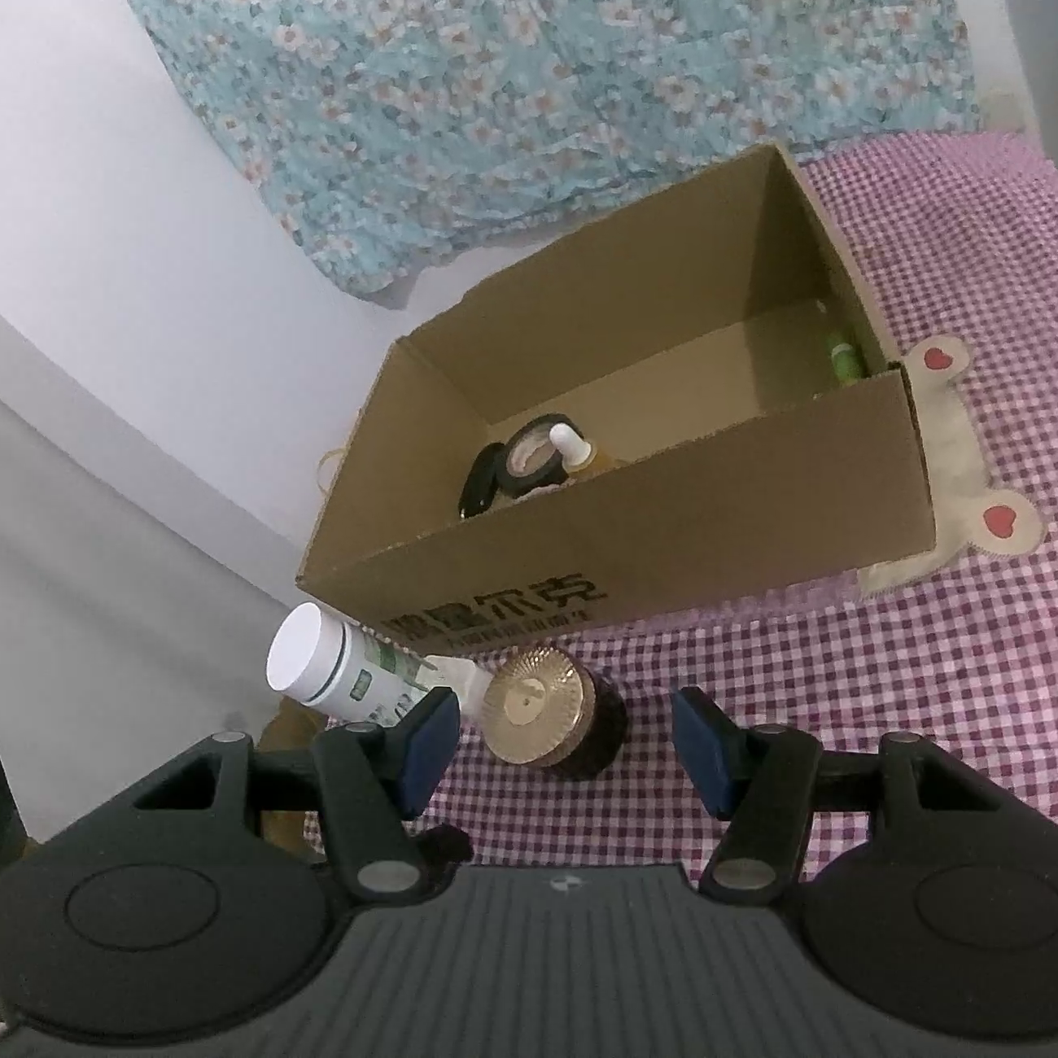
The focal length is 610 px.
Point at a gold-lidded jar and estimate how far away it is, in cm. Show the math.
Pixel: (552, 714)
Edges: (541, 768), (570, 656)
Apparent size = √((570 - 541)² + (768 - 656)²) = 116 px
Actual size ≈ 5.0 cm
Distance = focal length × actual size / apparent size = 610 × 5.0 / 116 = 26.3 cm
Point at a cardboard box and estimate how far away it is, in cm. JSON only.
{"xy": [674, 325], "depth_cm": 40.0}
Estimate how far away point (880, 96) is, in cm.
63.0
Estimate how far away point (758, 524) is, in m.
0.242
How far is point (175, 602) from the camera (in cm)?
102.0
